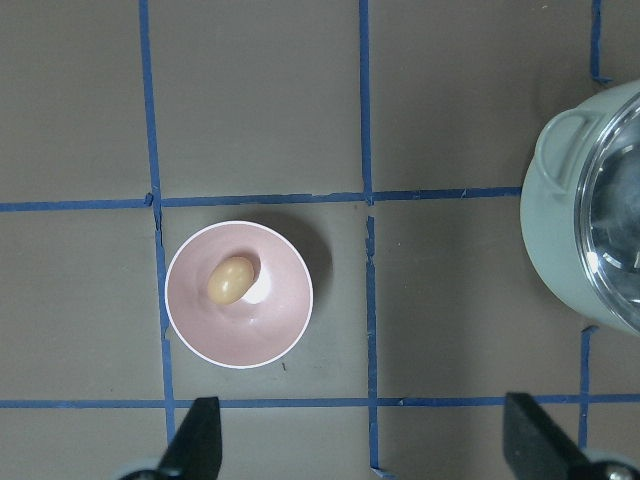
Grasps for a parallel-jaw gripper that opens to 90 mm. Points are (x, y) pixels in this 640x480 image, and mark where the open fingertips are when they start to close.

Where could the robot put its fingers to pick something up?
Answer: [[241, 284], [319, 267]]

